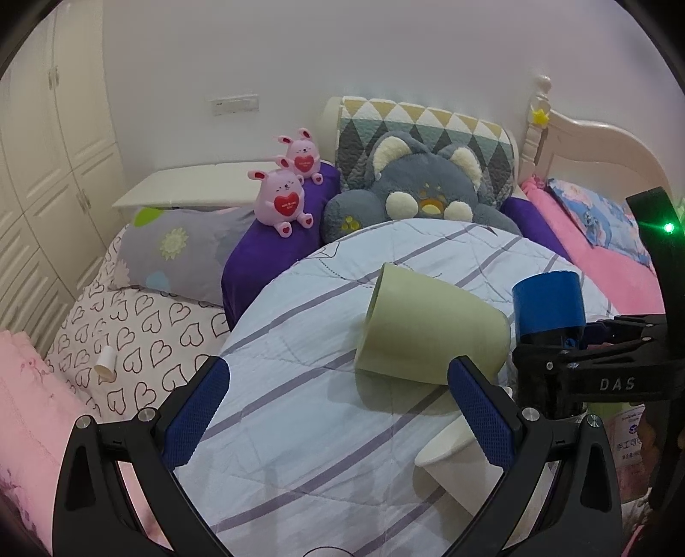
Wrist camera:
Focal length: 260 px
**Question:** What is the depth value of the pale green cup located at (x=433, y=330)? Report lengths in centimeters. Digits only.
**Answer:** 15.0

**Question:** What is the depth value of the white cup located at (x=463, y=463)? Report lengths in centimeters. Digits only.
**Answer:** 9.7

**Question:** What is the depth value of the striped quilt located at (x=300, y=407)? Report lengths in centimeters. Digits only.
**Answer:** 17.1

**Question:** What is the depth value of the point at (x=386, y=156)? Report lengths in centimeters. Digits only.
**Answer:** 73.9

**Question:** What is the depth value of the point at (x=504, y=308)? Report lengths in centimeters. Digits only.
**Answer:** 23.8

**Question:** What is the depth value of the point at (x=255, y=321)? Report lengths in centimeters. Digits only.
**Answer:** 22.6

